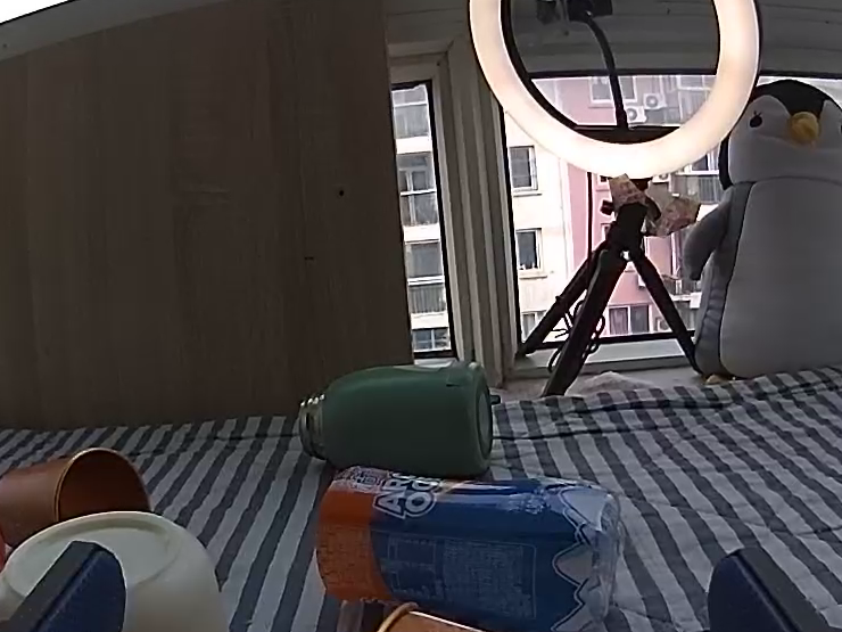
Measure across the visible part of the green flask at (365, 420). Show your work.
Actual span ≈ 13.3 cm
Opposite edges: (298, 420), (492, 420)
Span in the image = 492 - 298 = 194 px
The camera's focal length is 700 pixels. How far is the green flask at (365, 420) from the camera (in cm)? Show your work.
Depth = focal length × actual span / span in the image = 700 × 13.3 / 194 = 48.0 cm
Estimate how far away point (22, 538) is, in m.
0.350
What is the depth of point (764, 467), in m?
0.405
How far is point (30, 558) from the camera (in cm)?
18.5
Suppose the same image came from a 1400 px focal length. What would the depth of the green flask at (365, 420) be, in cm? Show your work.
Depth = focal length × actual span / span in the image = 1400 × 13.3 / 194 = 96.0 cm
